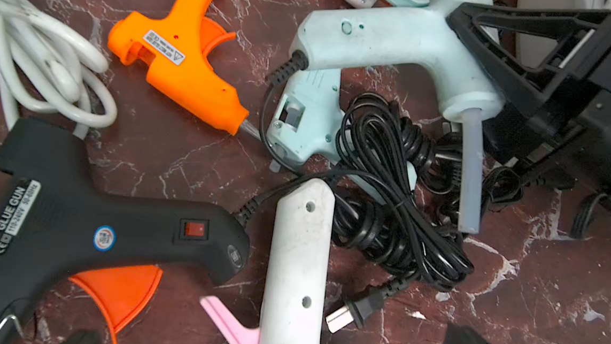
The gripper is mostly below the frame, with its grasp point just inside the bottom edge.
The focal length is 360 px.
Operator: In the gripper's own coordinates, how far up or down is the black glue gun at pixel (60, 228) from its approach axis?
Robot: 3 cm down
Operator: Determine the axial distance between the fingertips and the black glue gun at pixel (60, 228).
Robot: 8 cm
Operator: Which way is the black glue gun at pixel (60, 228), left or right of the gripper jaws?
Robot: left
